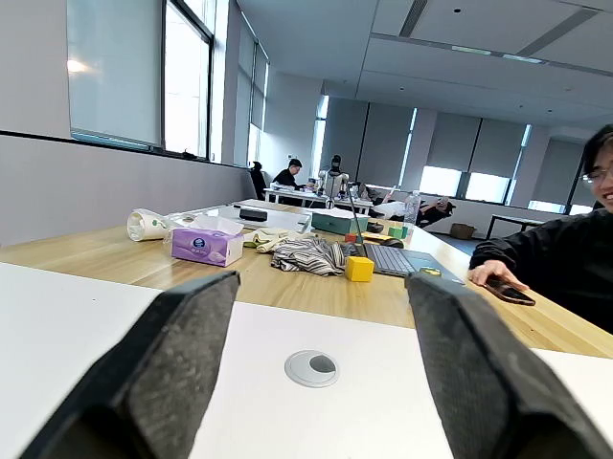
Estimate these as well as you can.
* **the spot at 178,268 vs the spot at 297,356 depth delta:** 0.235 m.
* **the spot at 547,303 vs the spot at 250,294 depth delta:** 0.164 m.
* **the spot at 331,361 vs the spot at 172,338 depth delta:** 0.260 m.
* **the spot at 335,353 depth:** 0.339 m.
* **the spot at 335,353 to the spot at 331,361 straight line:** 0.018 m.
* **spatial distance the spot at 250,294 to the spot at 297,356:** 0.200 m.
